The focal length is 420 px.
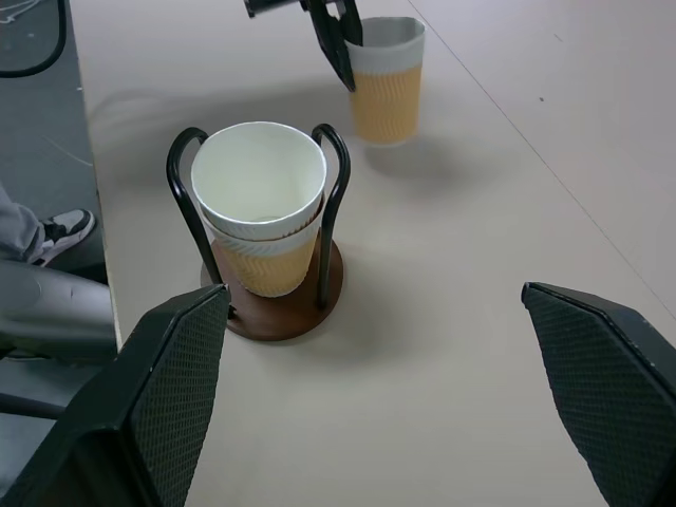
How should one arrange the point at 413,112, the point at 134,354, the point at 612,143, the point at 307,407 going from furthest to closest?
the point at 612,143 → the point at 413,112 → the point at 307,407 → the point at 134,354

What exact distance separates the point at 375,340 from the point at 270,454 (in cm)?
10.1

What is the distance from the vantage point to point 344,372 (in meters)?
0.28

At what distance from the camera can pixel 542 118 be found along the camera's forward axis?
1.433 ft

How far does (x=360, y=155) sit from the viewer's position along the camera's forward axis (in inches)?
15.17

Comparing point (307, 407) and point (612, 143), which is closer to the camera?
point (307, 407)

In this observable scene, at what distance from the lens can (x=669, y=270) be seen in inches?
13.70

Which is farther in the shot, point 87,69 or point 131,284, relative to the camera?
point 87,69

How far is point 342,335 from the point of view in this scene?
0.969ft

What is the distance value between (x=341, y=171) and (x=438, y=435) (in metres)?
0.18

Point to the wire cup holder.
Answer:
(277,303)

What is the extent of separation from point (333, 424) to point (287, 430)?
0.03 m

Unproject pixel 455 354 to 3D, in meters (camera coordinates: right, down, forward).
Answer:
(0.088, 0.072, 0.296)

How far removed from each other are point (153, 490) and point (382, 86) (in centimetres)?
31.3

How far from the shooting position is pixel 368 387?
279 millimetres

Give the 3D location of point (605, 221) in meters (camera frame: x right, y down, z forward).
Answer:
(0.247, -0.029, 0.371)

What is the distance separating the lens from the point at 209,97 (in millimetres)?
416

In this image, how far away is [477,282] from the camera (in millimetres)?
328
